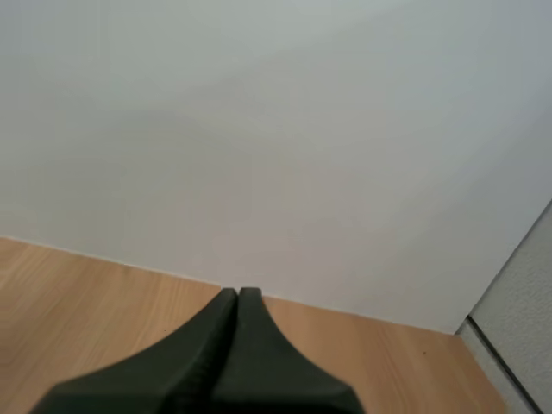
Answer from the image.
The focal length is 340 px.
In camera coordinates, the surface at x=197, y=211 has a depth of 44.6 cm.
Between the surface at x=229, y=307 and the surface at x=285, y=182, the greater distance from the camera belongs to the surface at x=285, y=182.
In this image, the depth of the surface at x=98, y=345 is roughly 35.7 cm.
